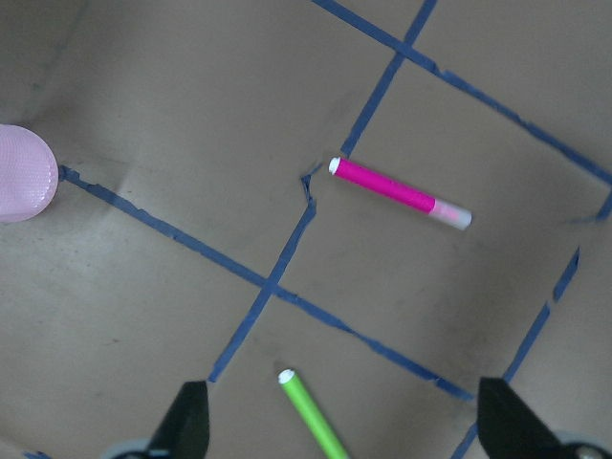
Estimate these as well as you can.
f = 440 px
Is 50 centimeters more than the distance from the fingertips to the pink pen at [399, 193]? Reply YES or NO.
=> YES
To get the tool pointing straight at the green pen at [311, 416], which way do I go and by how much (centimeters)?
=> That's 1 centimeter left and 13 centimeters down.
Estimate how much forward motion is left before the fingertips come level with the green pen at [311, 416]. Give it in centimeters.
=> Still 22 centimeters.
